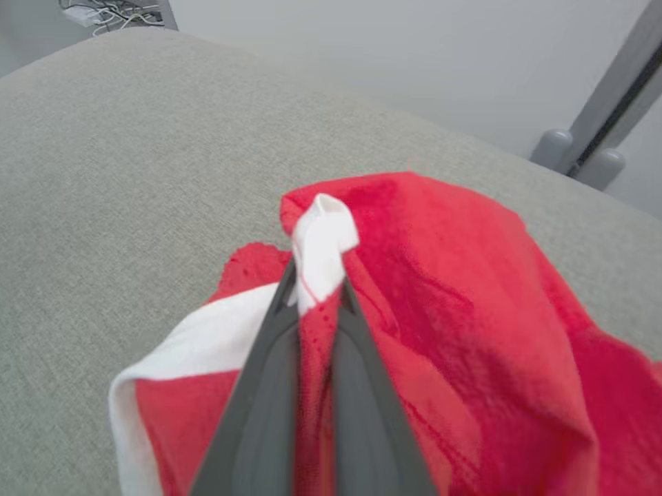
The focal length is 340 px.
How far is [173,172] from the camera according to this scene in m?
0.25

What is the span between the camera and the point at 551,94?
454mm

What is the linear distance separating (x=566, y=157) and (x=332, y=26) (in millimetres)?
441

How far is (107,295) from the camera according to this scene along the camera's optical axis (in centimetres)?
18.9

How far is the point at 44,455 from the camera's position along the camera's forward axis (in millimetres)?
147

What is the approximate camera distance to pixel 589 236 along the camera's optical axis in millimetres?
225

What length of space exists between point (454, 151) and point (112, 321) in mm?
270

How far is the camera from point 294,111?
304mm

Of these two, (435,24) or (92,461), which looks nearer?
(92,461)

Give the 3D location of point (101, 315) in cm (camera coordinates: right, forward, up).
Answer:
(-13.0, 18.2, -3.8)

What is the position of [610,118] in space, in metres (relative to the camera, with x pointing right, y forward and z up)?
(0.362, 0.435, 0.169)

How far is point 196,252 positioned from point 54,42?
165.9 cm

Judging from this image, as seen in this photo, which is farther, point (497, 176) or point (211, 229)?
point (497, 176)

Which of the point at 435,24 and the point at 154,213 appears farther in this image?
the point at 435,24

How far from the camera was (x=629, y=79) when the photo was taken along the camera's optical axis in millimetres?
394

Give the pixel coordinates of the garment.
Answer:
(463,276)

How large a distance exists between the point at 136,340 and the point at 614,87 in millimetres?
564

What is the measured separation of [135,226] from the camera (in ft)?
0.71
